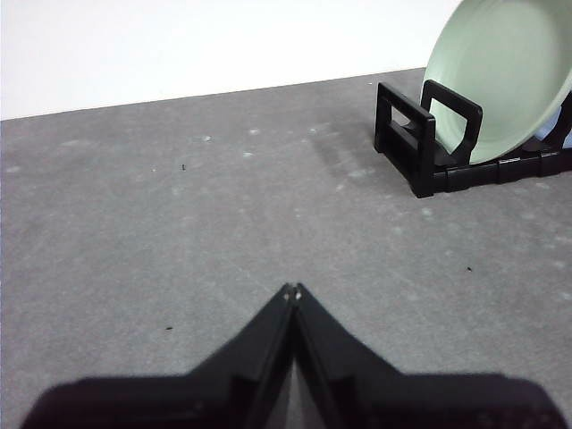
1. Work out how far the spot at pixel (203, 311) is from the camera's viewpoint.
About 28.3 centimeters.
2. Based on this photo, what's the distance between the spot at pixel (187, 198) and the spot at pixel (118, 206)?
~6.8 centimeters
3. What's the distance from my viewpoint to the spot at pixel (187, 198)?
Looks like 41.3 centimeters.
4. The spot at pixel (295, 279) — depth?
Roughly 30.5 centimeters from the viewpoint.
